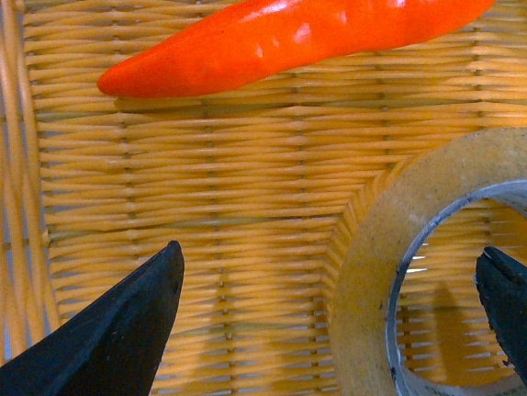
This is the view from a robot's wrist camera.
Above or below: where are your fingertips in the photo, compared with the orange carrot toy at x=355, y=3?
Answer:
below
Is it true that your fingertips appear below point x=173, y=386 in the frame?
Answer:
no
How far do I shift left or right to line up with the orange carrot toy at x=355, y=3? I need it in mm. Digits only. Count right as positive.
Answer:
11
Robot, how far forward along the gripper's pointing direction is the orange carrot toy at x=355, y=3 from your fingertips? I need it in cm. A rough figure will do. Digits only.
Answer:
5
